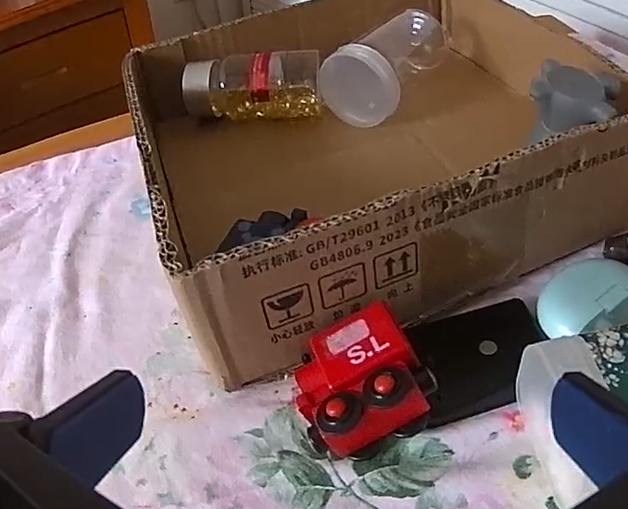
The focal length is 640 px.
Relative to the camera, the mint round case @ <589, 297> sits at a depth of 26.4 cm.
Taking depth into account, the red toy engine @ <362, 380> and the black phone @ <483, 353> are 5.9 cm apart.
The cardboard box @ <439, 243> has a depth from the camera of 26.3 cm.
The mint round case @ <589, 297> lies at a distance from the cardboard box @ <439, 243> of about 7.4 cm.
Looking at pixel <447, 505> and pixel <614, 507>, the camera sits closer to pixel <614, 507>.
